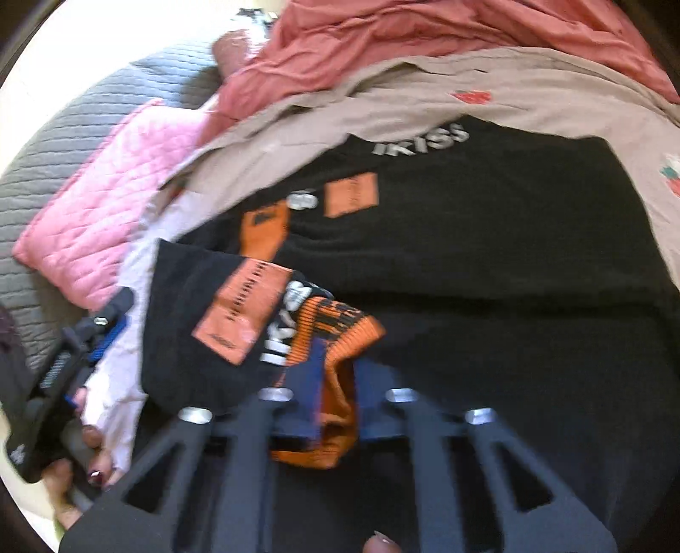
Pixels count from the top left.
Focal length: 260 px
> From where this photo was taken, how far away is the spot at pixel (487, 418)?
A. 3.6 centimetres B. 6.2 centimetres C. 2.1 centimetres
B
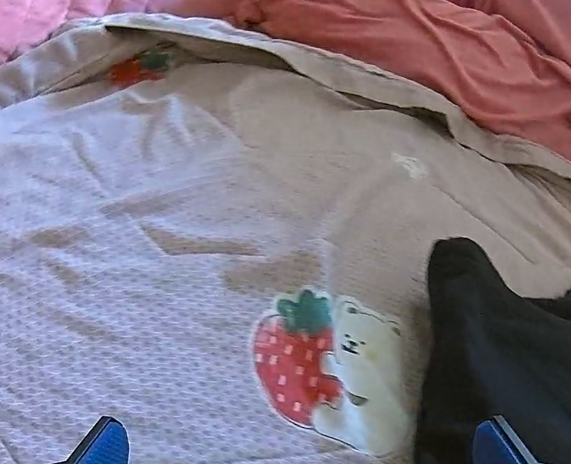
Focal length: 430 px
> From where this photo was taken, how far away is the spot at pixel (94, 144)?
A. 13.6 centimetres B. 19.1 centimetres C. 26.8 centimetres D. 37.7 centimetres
C
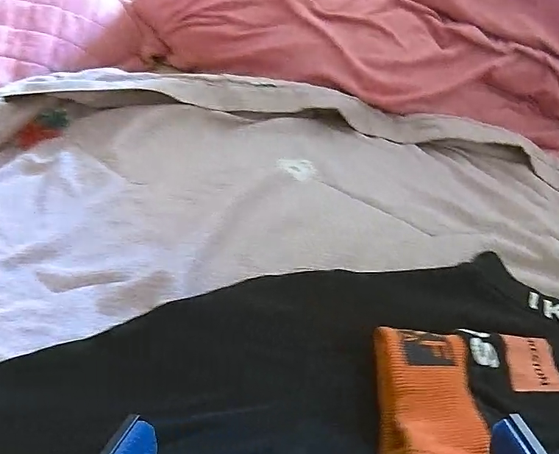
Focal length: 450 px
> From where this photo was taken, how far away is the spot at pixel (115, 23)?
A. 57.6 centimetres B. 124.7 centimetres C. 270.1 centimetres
A
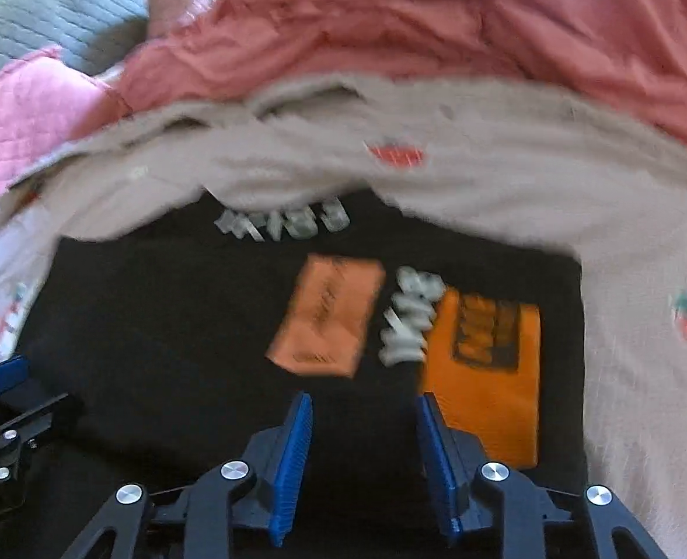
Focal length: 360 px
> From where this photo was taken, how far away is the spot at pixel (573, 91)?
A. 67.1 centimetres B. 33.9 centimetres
B
